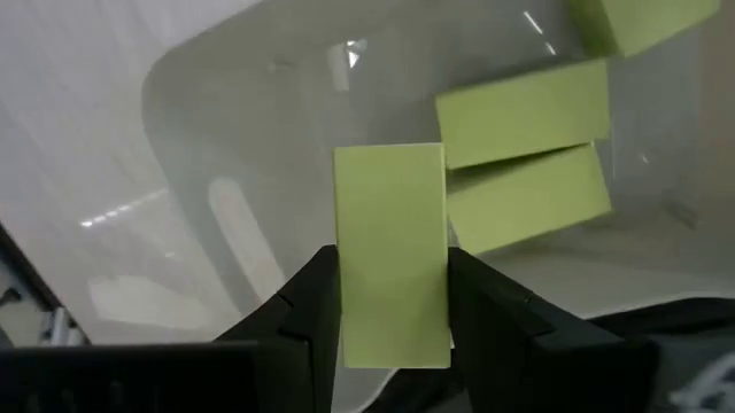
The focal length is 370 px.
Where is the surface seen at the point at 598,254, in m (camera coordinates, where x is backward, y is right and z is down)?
(-0.169, 0.107, 0.023)

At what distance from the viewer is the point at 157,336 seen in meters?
0.252

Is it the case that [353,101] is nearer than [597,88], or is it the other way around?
[597,88]

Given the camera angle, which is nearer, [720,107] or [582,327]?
[582,327]

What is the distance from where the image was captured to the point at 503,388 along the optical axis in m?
0.072

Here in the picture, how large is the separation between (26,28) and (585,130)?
0.886 ft

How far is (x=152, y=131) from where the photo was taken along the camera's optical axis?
200 millimetres

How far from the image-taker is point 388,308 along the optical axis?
3.65 inches

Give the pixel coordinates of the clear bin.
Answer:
(230,137)

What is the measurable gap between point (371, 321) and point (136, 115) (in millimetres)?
180

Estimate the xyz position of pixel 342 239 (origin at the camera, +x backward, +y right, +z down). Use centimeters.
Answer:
(-9.3, -0.5, 0.9)

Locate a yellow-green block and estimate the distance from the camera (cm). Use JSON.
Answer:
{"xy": [391, 248], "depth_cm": 9.2}

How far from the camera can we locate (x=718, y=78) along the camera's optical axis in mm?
150

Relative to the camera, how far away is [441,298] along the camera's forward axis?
0.091m

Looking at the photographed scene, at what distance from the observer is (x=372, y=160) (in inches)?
3.58

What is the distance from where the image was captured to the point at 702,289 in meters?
0.129

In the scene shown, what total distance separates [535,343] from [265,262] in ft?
0.584
